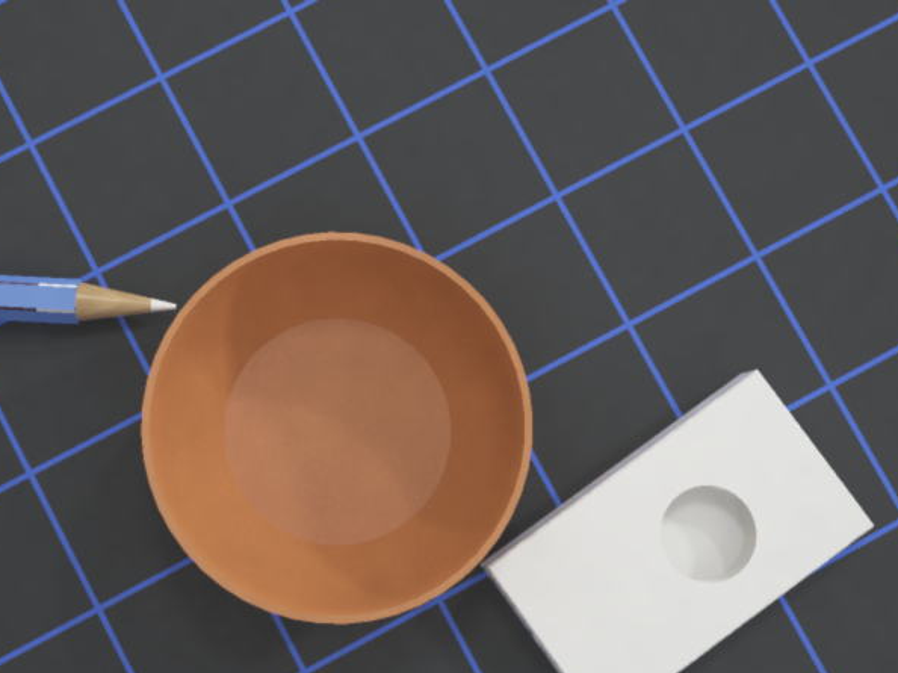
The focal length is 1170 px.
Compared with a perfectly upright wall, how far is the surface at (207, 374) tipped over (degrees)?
36 degrees
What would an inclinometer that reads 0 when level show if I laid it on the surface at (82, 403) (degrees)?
0 degrees
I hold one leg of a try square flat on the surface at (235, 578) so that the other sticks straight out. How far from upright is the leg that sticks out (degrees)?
81 degrees
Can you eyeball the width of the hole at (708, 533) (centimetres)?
2 cm
